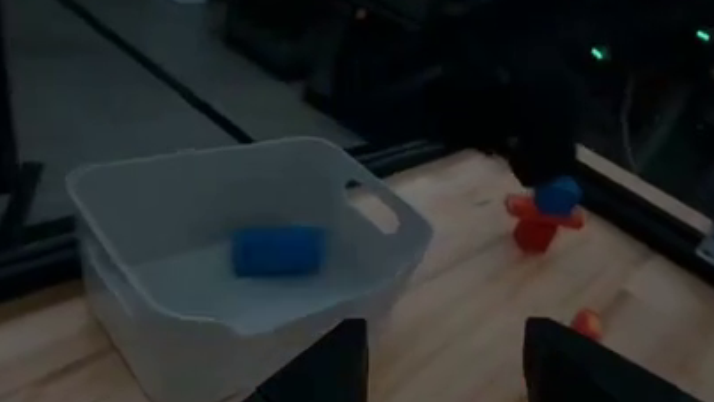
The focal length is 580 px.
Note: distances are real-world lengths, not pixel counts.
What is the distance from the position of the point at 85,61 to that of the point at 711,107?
2871 millimetres

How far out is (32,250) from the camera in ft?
1.20

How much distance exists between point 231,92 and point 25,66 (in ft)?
2.63

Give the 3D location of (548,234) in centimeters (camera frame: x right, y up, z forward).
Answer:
(18.7, -3.3, 54.6)

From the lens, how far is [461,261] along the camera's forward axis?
1.664ft

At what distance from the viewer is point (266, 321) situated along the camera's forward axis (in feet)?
1.26

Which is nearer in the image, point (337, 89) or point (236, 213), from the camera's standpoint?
point (236, 213)

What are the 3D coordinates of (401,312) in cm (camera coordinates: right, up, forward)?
(3.4, -8.5, 43.0)

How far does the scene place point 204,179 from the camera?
0.40m

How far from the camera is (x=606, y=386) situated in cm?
7.1

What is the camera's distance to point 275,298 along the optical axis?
0.41m

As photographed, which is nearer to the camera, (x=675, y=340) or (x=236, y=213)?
(x=236, y=213)

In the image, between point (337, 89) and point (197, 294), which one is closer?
point (197, 294)

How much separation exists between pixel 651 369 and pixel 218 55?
2894 millimetres

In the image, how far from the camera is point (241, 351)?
0.30 m

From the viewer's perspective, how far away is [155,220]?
39.0 cm

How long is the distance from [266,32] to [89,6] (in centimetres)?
91.3

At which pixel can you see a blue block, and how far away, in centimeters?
(277,250), 41.8 centimeters
